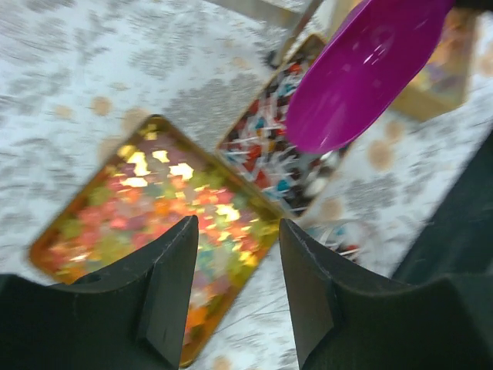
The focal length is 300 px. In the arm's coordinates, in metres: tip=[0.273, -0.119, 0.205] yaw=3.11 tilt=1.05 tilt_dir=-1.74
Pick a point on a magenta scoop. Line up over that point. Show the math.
Magenta scoop: pixel (387, 38)
Spot straight below the gripper: (199, 231)
Offset right in the image: about 0.101 m
Offset up in the image: about 0.121 m
Image right, in the arm's axes = (cos(yaw), sin(yaw)) = (cos(3.11), sin(3.11)) = (-1.000, 0.032)
Image up, in the arm's axes = (-sin(yaw), cos(yaw)) = (-0.032, -1.000)
Move = offset right * image right + offset up * image up = 0.101 * (-1.000, 0.032) + 0.121 * (-0.032, -1.000) = (-0.105, -0.118) m
Target = tip + move = (0.273, -0.119) + (-0.105, -0.118) = (0.168, -0.237) m
Length of the move = sqrt((-0.105)^2 + (-0.118)^2) = 0.158 m
Lined up to begin with (within 0.02 m)? 0.158 >= 0.02, so no
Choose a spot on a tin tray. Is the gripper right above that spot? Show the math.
Tin tray: pixel (159, 179)
Spot straight below the gripper: (199, 231)
Offset right in the image: about -0.044 m
Offset up in the image: about 0.054 m
Image right, in the arm's axes = (cos(yaw), sin(yaw)) = (cos(3.11), sin(3.11)) = (-1.000, 0.032)
Image up, in the arm's axes = (-sin(yaw), cos(yaw)) = (-0.032, -1.000)
Move = offset right * image right + offset up * image up = -0.044 * (-1.000, 0.032) + 0.054 * (-0.032, -1.000) = (0.042, -0.055) m
Target = tip + move = (0.273, -0.119) + (0.042, -0.055) = (0.315, -0.174) m
Length of the move = sqrt(0.042^2 + (-0.055)^2) = 0.069 m
Lined up (within 0.02 m)? 0.069 >= 0.02, so no
